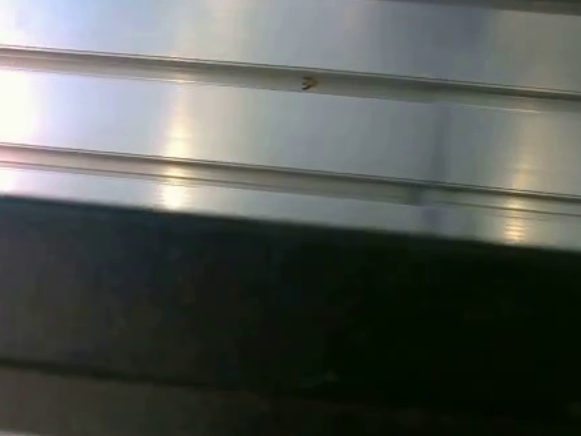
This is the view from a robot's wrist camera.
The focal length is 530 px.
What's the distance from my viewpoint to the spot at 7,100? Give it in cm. Measured from the camera, the spot at 7,100 is 20.8 centimeters away.
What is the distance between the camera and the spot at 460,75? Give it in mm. The camera is separated from the spot at 460,75 by 206 millimeters.
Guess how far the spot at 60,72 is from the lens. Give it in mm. Along the camera's viewing axis, the spot at 60,72 is 210 millimeters out.
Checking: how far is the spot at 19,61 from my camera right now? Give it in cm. The spot at 19,61 sits 21.1 centimeters from the camera.
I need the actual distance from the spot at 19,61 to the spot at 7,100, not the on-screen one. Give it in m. The real-world distance between the spot at 19,61 and the spot at 7,100 is approximately 0.017 meters.
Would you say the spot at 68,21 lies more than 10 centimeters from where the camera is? yes
